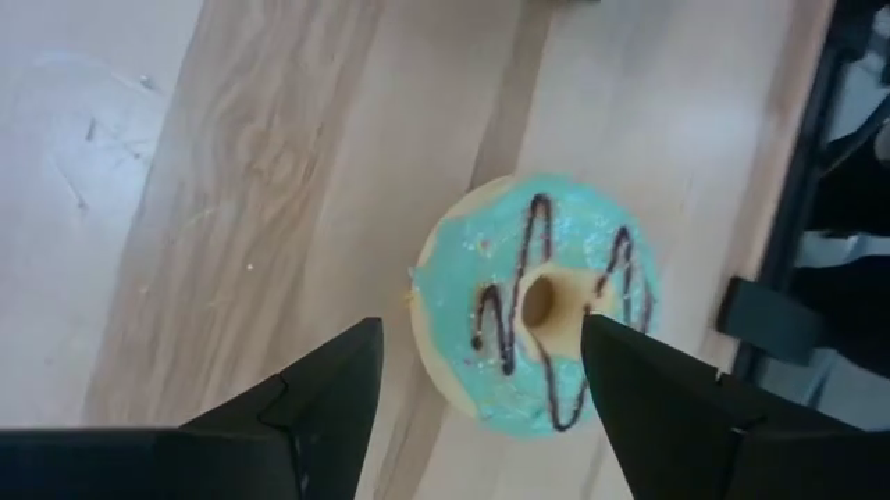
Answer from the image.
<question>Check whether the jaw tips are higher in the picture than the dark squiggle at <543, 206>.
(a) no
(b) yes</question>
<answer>a</answer>
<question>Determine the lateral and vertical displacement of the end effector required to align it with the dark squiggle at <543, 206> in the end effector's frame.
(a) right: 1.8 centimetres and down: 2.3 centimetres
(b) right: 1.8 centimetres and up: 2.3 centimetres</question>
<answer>b</answer>
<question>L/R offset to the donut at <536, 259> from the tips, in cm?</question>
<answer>right: 1.6 centimetres</answer>
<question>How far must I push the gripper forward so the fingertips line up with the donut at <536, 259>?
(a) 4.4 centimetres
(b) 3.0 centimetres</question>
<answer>b</answer>
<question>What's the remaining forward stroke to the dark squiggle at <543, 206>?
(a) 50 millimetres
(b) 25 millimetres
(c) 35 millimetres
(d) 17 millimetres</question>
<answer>c</answer>
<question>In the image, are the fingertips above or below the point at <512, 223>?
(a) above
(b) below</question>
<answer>b</answer>
